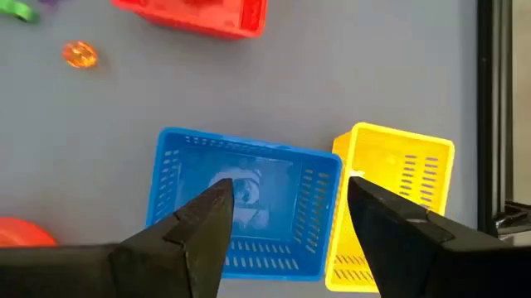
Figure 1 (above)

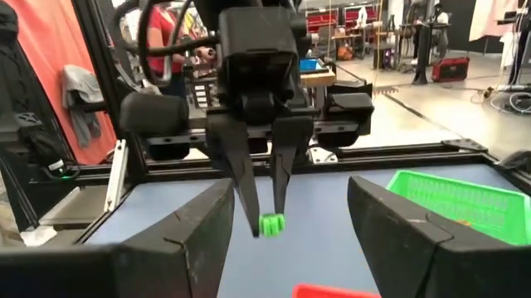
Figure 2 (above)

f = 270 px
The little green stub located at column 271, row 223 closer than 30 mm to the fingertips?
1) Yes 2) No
2)
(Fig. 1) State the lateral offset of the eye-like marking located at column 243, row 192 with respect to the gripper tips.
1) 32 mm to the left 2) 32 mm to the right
1)
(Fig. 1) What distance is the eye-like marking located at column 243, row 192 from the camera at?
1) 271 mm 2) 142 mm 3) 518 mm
1)
